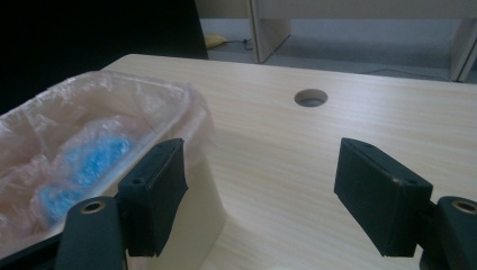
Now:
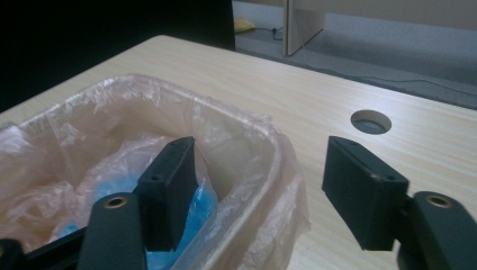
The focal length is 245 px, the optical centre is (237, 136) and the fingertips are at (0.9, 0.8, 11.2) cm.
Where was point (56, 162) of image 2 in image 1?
[33, 146]
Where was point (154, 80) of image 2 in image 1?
[106, 73]
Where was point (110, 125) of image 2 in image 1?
[77, 114]
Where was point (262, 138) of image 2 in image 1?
[180, 94]
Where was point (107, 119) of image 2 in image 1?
[73, 110]
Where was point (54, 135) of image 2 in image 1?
[29, 123]
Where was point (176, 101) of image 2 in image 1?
[123, 84]
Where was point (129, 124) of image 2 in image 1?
[92, 112]
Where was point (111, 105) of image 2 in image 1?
[75, 97]
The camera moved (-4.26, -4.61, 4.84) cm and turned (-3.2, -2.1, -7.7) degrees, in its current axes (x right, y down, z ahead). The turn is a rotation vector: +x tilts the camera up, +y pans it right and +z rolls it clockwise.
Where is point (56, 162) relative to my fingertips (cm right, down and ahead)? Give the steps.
Match in image 1: (33, 146)
Lens distortion: small
Corrected for the turn = (33, 146) rotated by (3.2, 2.1, 7.7) degrees = (49, 106)
Disparity in y = 106 - 162 = -56 px
Pixels from centre = 106 - 136 = -30 px
Depth = (focal length * move down - pixels from centre * move ahead) / disparity = (245 * (-4.61) - (-30) * 4.84) / (-56) = (-1129.45 - (-145.2)) / (-56) = -984.25 / (-56) = 17.6 cm
Right of the camera = (x - centre x) * depth / focal length = (56 - 237) * 17.6 / 245 = -13.0 cm
Down from the camera = (y - centre y) * depth / focal length = (162 - 136) * 17.6 / 245 = 1.9 cm
Offset = (right, down, depth) - fingertips = (-13.0, 1.9, 17.6) - (0.9, 0.8, 11.2) = (-13.9, 1.1, 6.4) cm
Between the fingers? no
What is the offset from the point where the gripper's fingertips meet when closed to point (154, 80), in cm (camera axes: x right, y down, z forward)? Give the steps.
Match in image 1: (106, 73)
Lens distortion: small
Corrected for the turn = (106, 73) rotated by (3.2, 2.1, 7.7) degrees = (126, 43)
Disparity in y = 43 - 80 = -37 px
Pixels from centre = 43 - 136 = -93 px
Depth = (focal length * move down - pixels from centre * move ahead) / disparity = (245 * (-4.61) - (-93) * 4.84) / (-37) = (-1129.45 - (-450.12)) / (-37) = -679.33 / (-37) = 18.4 cm
Right of the camera = (x - centre x) * depth / focal length = (154 - 237) * 18.4 / 245 = -6.2 cm
Down from the camera = (y - centre y) * depth / focal length = (80 - 136) * 18.4 / 245 = -4.2 cm
Offset = (right, down, depth) - fingertips = (-6.2, -4.2, 18.4) - (0.9, 0.8, 11.2) = (-7.1, -5.0, 7.2) cm
Between the fingers? no
